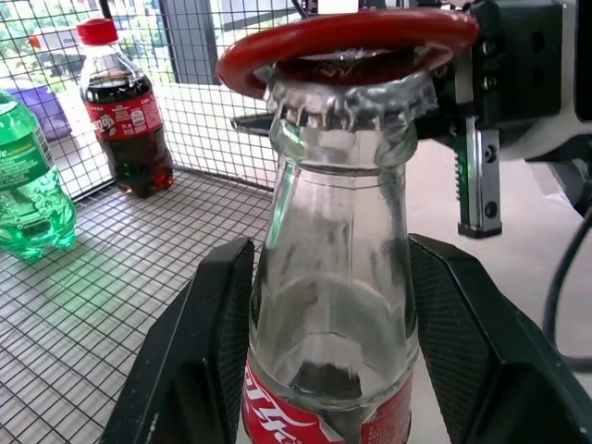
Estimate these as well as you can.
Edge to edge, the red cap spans 20 mm.
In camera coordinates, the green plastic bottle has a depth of 264 mm.
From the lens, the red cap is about 289 mm away.
